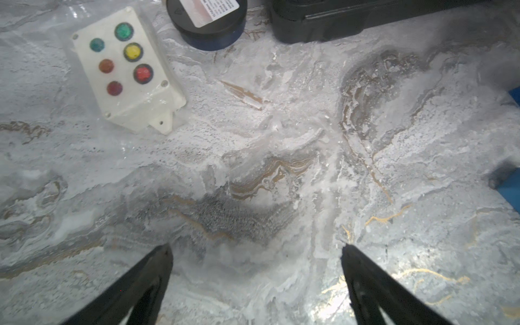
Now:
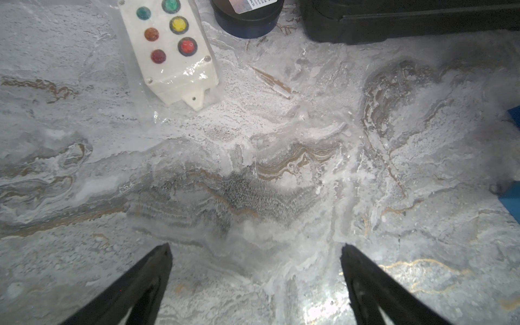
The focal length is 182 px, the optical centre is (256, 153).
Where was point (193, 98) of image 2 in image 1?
[161, 122]
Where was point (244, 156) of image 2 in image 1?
[216, 177]
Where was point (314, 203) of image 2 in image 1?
[292, 219]
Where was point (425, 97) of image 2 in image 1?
[411, 88]
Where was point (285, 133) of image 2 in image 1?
[258, 147]
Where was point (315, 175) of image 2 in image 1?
[292, 189]
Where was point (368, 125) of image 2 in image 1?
[347, 128]
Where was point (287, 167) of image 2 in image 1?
[261, 184]
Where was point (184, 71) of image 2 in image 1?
[142, 100]
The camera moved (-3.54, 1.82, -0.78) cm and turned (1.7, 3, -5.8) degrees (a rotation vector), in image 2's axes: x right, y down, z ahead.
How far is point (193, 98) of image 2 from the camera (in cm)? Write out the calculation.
Match in image 1: (161, 122)
Lens distortion: small
Corrected for the turn = (161, 122) rotated by (-1.7, -3, 5.8) degrees = (153, 117)
Disparity in x = 153 - 193 = -40 px
Pixels from centre = 153 - 256 = -103 px
Depth = (focal length * move right - pixels from centre * move ahead) / disparity = (182 * (-3.54) - (-103) * (-0.78)) / (-40) = (-644.28 - 80.34) / (-40) = -724.62 / (-40) = 18.1 cm
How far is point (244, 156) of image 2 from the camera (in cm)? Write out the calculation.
Match in image 1: (216, 177)
Lens distortion: small
Corrected for the turn = (216, 177) rotated by (-1.7, -3, 5.8) degrees = (203, 178)
Disparity in x = 203 - 244 = -41 px
Pixels from centre = 203 - 256 = -53 px
Depth = (focal length * move right - pixels from centre * move ahead) / disparity = (182 * (-3.54) - (-53) * (-0.78)) / (-41) = (-644.28 - 41.34) / (-41) = -685.62 / (-41) = 16.7 cm
